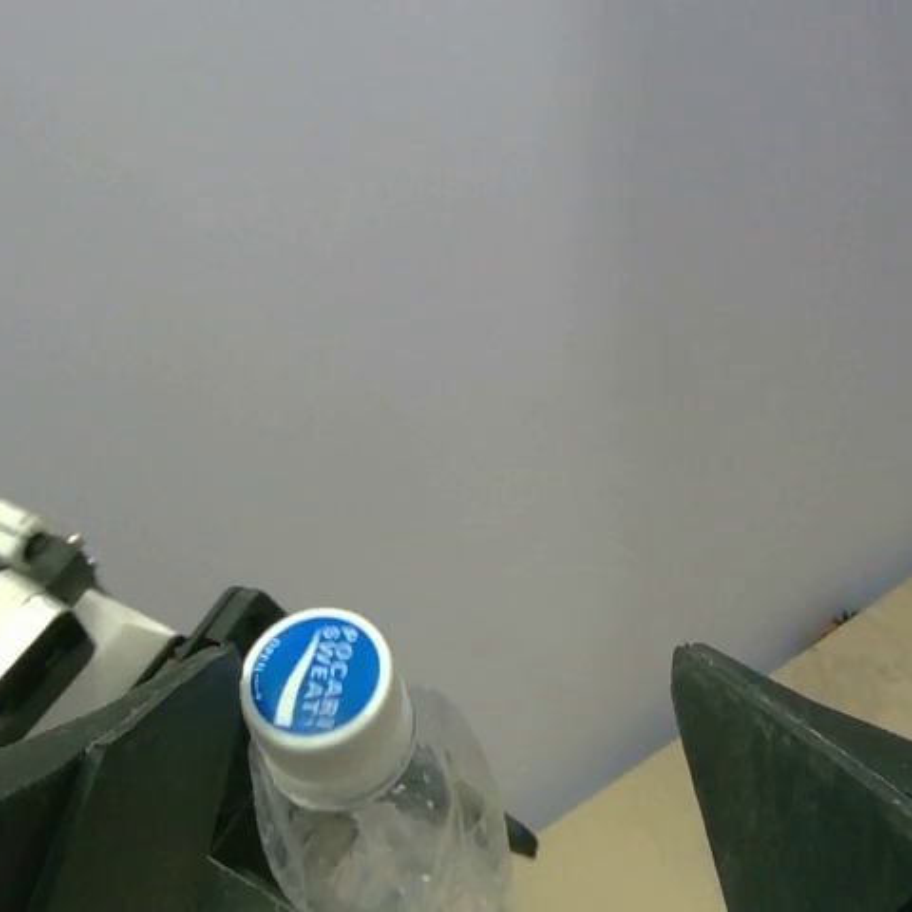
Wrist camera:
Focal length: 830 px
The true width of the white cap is 28 mm.
